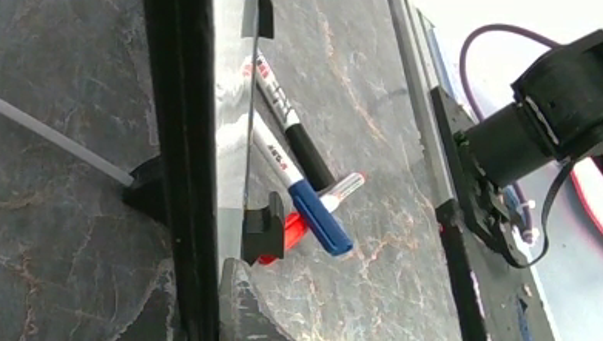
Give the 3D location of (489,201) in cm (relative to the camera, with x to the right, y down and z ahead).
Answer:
(15.6, 2.7, 58.7)

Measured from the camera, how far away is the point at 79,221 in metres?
0.23

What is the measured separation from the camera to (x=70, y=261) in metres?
0.22

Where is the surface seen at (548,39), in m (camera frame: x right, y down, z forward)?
(0.310, -0.166, 0.900)

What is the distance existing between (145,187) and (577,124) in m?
0.41

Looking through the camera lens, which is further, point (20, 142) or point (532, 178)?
point (532, 178)

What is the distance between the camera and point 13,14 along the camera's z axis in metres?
0.26

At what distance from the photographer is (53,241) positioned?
0.22 meters

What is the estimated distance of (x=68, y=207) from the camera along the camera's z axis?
0.753 feet

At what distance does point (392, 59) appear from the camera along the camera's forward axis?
660 mm

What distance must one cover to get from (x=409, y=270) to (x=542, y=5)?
1.937 feet

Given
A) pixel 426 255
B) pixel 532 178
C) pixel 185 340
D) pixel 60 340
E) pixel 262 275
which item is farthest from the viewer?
pixel 532 178

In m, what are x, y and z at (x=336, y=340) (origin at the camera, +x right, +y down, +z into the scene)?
(0.016, 0.081, 0.319)

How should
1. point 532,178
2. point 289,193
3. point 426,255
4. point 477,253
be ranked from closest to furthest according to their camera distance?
point 289,193 → point 426,255 → point 477,253 → point 532,178

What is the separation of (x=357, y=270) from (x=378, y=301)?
0.067ft

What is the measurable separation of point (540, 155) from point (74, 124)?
1.479ft

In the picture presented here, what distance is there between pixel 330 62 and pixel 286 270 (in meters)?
0.24

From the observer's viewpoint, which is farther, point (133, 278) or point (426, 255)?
point (426, 255)

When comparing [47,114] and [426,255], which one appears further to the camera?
[426,255]

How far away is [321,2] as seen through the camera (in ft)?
1.92

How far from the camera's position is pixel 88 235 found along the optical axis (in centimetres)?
23.0

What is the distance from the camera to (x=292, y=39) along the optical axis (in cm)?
48.5

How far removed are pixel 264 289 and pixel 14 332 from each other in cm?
12.7
